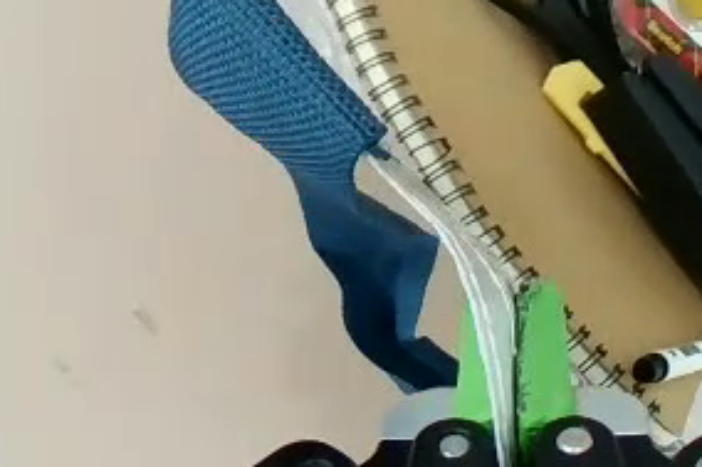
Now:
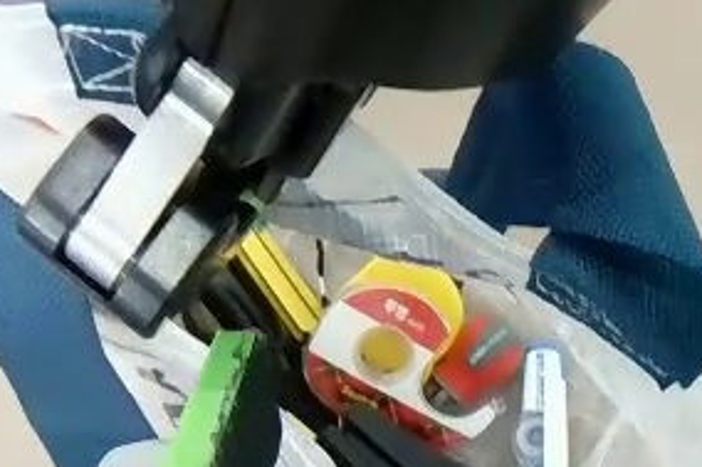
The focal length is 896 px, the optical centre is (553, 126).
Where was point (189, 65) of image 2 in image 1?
out of view
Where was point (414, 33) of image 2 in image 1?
out of view
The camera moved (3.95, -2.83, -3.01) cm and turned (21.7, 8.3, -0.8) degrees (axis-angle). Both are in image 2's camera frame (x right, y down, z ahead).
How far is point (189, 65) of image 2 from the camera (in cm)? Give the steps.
In image 1: out of view, so can't triangulate
Depth by eye ≈ 10.9 cm
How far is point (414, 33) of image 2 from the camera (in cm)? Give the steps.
In image 1: out of view, so can't triangulate
Depth by eye ≈ 9.6 cm
